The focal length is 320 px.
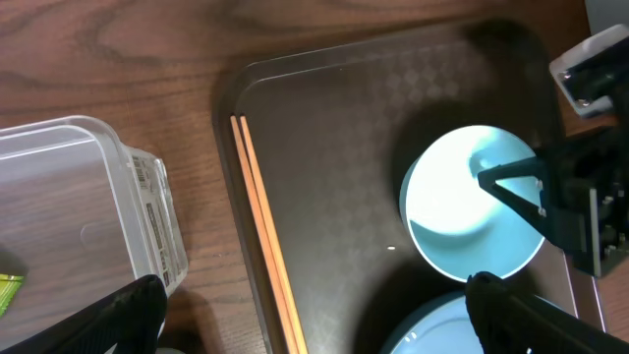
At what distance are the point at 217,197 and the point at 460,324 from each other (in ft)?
0.799

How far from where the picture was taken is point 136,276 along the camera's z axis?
6.62 inches

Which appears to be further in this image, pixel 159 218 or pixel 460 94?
pixel 460 94

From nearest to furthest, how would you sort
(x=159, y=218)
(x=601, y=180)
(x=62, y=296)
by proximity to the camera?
1. (x=601, y=180)
2. (x=159, y=218)
3. (x=62, y=296)

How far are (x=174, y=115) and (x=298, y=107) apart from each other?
0.104 meters

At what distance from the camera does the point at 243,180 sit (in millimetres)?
269

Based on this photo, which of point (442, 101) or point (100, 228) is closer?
point (100, 228)

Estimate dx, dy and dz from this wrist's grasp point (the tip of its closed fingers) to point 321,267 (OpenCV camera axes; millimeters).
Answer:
(5, 44, 181)

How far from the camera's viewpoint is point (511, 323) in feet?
0.245

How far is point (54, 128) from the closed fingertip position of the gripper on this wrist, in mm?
161

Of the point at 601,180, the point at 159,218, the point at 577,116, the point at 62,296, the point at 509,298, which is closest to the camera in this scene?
the point at 509,298

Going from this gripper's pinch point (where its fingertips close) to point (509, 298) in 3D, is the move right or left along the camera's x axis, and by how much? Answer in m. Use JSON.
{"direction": "right", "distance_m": 0.047}

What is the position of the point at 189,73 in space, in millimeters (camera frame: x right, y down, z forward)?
(-107, -88, 267)

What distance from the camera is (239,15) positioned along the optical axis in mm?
272

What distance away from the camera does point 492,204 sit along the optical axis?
28.8 centimetres

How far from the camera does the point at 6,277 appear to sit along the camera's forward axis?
0.786ft

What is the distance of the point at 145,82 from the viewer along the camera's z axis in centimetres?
26.3

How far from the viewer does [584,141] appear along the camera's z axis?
8.00 inches

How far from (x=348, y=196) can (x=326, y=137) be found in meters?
0.055

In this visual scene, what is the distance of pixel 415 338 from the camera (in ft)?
0.925

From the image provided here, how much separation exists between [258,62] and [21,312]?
276 millimetres

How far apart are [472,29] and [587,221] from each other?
19.8 centimetres

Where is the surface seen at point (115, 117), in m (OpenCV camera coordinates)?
(-0.165, -0.049, 0.260)

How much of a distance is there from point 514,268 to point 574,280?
10.9 cm

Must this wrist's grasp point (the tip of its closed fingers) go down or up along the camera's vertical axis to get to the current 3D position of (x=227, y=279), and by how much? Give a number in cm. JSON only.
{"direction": "down", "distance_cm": 5.2}

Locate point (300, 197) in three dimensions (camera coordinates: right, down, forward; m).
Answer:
(-0.014, 0.017, 0.275)

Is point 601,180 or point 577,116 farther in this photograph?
point 577,116
